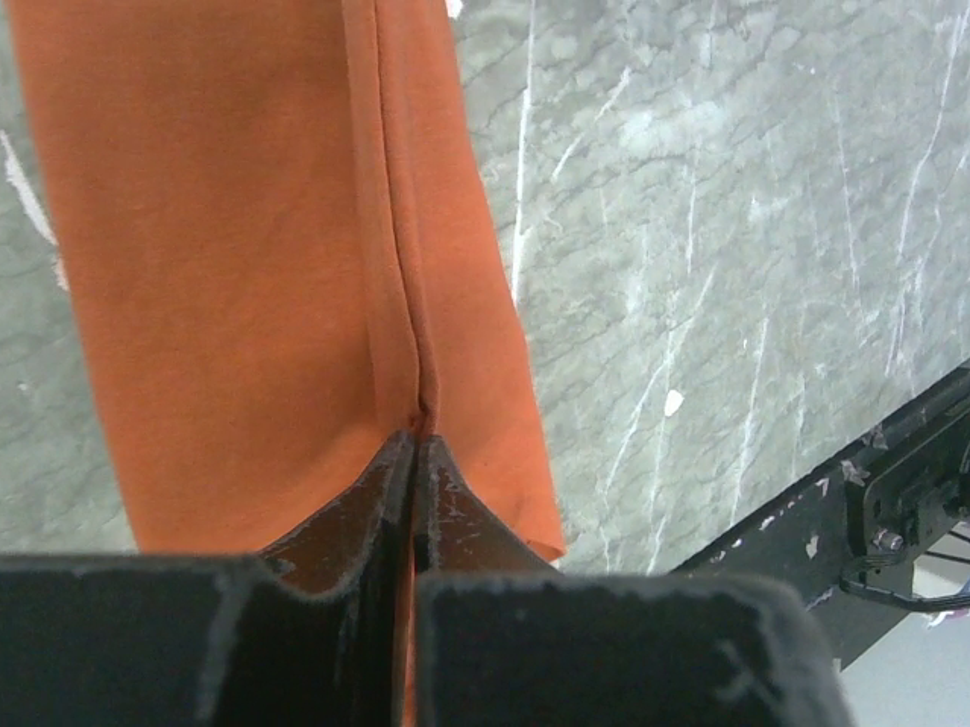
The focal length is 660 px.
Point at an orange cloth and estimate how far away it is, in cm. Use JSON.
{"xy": [298, 324], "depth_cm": 17.1}
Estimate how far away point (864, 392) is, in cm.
31.5
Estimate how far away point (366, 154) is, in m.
0.162
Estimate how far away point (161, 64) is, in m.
0.146
